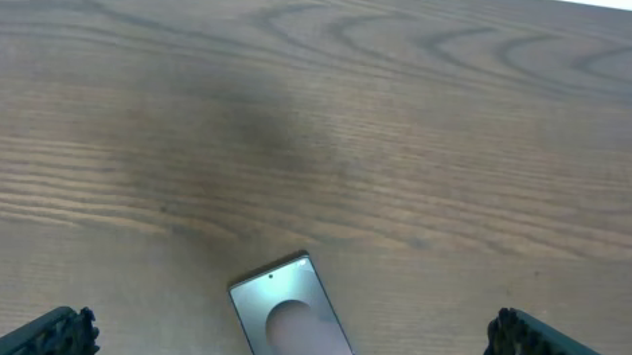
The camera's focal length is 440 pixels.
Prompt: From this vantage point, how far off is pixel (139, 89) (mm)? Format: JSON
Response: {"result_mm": 431}

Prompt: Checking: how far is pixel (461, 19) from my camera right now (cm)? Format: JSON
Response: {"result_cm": 55.2}

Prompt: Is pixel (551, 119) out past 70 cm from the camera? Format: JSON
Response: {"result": false}

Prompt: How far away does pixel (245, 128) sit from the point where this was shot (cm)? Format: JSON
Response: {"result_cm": 43.6}

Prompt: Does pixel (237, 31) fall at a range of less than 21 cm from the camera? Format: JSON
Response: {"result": false}

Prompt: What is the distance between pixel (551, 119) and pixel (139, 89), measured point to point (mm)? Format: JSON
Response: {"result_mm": 457}

